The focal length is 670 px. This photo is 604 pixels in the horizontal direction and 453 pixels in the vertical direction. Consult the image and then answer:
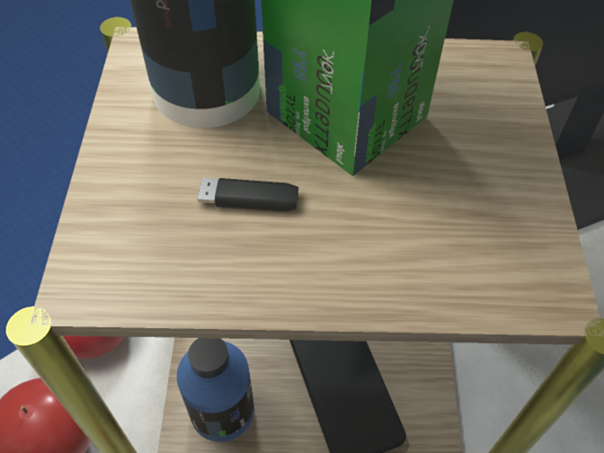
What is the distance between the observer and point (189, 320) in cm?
31.4

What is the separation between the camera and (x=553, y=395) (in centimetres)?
35.4

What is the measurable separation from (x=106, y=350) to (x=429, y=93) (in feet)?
1.31

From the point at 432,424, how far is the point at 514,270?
12.42 inches

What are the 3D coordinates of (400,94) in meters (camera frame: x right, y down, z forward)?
(0.051, -0.068, 0.346)

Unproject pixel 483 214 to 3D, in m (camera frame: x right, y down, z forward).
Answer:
(0.096, -0.006, 0.350)

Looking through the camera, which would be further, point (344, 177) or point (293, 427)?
point (293, 427)

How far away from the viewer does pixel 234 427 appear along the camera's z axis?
57.4cm

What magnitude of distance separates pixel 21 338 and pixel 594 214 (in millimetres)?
633

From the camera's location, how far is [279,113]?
0.38 meters

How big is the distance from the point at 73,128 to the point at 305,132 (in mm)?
1844

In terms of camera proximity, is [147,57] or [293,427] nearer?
[147,57]

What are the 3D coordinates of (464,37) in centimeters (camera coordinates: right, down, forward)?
(13.2, -15.3, 53.7)

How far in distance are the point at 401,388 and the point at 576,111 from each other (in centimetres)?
35.9

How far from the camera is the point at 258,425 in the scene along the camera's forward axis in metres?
0.60

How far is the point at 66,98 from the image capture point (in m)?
2.14

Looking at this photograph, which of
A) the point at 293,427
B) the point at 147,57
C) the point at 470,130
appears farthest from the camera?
the point at 293,427

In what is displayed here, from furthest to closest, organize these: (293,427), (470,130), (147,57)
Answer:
(293,427) → (470,130) → (147,57)

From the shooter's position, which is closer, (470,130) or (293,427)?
(470,130)

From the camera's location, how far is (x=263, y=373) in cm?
63.1

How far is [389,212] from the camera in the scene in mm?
351

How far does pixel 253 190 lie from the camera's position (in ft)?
1.14

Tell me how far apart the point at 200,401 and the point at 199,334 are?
0.23 meters
